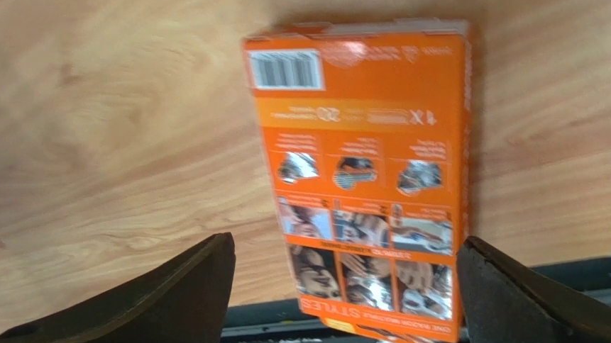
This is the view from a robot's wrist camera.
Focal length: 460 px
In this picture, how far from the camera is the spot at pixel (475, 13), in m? Roughly 0.187 meters.
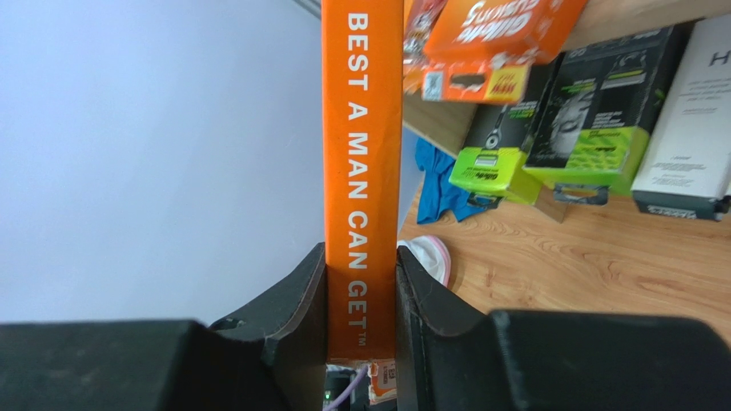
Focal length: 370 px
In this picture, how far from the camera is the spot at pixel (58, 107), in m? Roughly 0.654 meters.
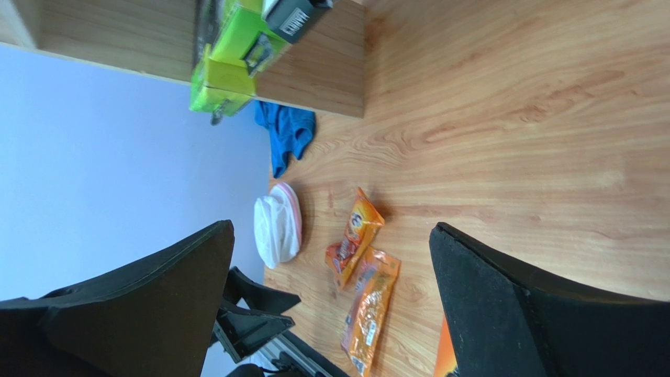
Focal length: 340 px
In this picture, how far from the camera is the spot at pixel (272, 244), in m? Roughly 0.692 meters.
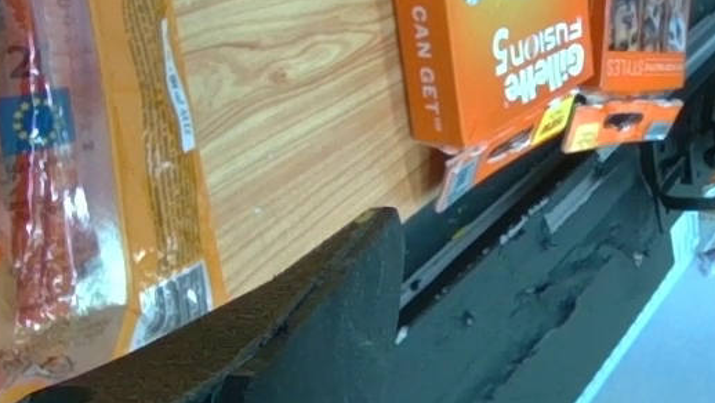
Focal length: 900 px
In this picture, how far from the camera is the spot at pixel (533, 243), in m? Roughly 0.410 meters.
